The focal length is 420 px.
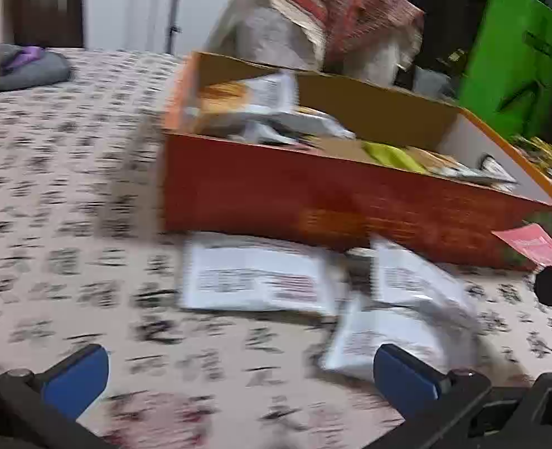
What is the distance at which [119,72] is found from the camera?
532mm

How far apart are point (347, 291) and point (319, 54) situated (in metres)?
0.974

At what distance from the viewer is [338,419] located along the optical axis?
179mm

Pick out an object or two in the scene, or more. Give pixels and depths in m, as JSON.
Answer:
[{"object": "box", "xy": [335, 203], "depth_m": 0.258}]

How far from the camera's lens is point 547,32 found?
547 millimetres

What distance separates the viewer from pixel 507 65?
1.917 ft

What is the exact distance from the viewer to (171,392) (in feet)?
0.566

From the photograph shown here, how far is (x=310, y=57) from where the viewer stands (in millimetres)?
1081

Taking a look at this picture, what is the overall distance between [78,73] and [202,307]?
17.84 inches

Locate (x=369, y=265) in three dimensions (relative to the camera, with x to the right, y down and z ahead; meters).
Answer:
(0.065, 0.027, 0.281)

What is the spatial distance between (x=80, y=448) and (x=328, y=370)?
0.509 feet

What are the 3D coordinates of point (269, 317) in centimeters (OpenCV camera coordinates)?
(-0.4, 5.0, 22.5)

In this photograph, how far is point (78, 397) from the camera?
0.336ft

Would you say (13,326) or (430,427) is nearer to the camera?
(430,427)

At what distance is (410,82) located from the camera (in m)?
3.361

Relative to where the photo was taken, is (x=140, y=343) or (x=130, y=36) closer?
(x=140, y=343)

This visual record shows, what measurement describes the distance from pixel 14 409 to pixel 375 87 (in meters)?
0.453

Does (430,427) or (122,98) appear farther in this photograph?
(122,98)
